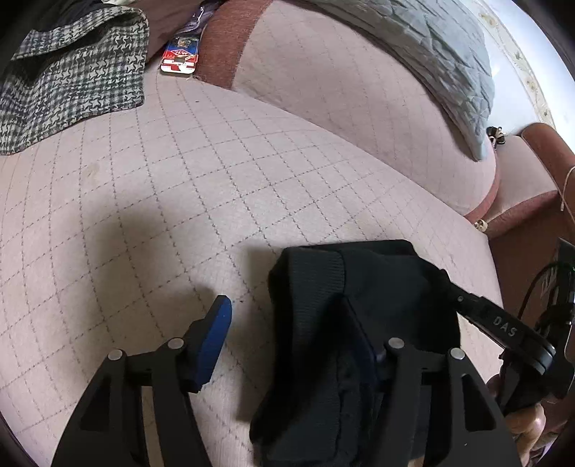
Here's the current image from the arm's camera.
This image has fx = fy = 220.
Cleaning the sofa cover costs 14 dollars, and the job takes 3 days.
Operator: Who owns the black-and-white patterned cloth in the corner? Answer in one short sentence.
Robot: I can't tell from the photo who owns it.
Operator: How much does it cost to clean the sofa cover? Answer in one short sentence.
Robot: Cleaning the sofa cover costs 14 dollars.
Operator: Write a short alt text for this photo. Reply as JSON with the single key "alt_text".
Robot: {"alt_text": "A black gripper above a pale pink sofa seat with a dark piece of fabric lying on it."}
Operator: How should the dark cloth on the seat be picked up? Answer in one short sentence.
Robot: Pinch a raised fold of the fabric and lift it gently so it doesn't snag.
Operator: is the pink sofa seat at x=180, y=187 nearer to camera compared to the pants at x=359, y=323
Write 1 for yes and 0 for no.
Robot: 0
